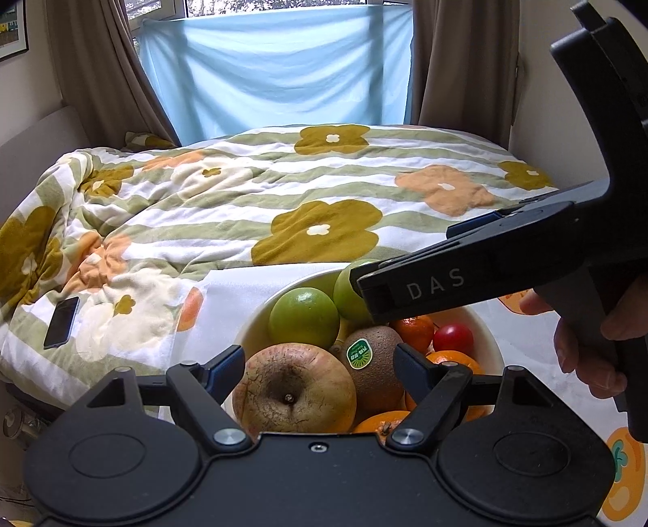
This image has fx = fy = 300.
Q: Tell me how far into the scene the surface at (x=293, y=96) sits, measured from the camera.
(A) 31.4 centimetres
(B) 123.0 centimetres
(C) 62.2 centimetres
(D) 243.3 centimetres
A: B
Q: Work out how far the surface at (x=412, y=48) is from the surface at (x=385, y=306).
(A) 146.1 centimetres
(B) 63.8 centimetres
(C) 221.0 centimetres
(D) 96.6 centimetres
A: A
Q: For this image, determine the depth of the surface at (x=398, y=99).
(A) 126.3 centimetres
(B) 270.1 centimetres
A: A
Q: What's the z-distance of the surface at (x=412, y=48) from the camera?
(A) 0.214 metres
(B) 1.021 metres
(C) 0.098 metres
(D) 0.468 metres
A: B
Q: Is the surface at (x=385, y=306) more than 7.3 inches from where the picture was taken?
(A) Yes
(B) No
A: B
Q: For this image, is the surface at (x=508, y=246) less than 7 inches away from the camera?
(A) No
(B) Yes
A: B
